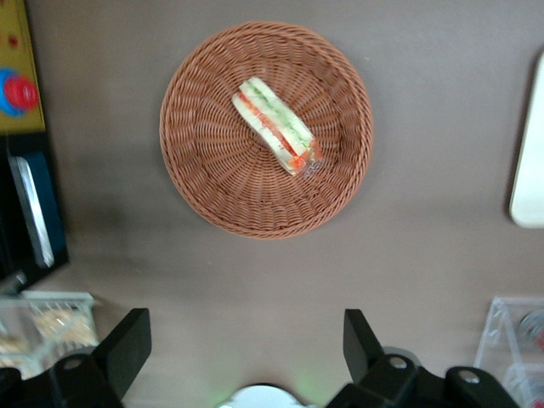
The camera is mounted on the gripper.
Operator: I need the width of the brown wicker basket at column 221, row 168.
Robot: 0.289 m
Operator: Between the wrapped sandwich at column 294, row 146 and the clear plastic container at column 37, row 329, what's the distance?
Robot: 0.605 m
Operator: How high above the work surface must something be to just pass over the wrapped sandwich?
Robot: 0.122 m
